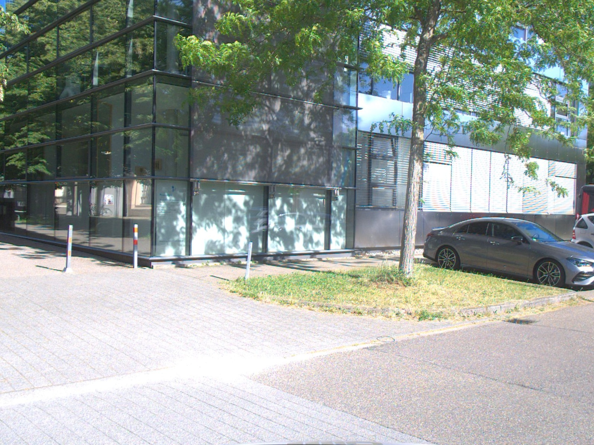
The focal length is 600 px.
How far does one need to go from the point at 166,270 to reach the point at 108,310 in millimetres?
4106

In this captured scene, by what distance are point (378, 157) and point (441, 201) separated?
136 inches

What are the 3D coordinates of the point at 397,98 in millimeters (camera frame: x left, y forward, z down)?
(-3207, 19029, -3774)

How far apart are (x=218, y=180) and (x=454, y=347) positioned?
777 centimetres

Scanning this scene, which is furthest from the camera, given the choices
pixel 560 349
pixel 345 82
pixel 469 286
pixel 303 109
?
pixel 345 82

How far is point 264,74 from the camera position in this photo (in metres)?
11.9

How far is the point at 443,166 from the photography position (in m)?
20.6

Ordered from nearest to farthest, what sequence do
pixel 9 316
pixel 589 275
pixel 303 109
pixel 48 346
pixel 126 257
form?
pixel 48 346 < pixel 9 316 < pixel 589 275 < pixel 126 257 < pixel 303 109

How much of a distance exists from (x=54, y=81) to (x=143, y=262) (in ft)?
75.3

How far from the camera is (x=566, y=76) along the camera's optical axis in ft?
47.9

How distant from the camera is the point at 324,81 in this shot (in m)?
14.5

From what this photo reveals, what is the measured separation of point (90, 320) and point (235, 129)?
23.1 feet

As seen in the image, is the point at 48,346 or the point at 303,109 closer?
the point at 48,346

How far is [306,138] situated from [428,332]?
8040 millimetres

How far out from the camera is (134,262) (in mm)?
13483

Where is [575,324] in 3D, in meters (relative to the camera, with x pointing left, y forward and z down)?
(-4.36, 9.33, 1.52)

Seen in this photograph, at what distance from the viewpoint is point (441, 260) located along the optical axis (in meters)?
15.6

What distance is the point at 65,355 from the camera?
6.34m

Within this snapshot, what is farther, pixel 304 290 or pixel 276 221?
pixel 276 221

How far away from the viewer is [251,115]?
44.2 ft

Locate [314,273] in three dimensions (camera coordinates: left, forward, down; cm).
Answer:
(-37, 1289, 104)

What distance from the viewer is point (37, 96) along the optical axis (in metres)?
34.6

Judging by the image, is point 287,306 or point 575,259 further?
point 575,259
